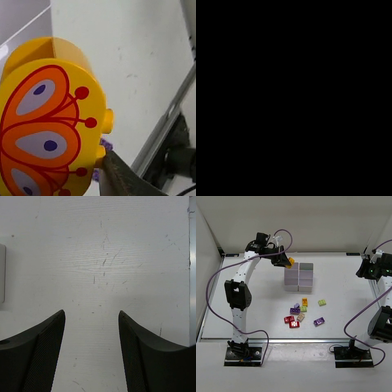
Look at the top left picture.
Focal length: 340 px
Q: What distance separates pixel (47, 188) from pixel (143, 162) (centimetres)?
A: About 54.1 centimetres.
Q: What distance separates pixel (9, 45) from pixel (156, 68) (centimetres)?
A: About 41.8 centimetres.
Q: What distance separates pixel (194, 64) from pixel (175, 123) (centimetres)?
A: About 18.2 centimetres.
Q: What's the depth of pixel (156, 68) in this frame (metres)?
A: 0.665 metres from the camera.
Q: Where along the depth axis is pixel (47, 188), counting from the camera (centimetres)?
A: 12.9 centimetres.
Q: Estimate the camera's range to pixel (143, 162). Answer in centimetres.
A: About 65.3 centimetres from the camera.
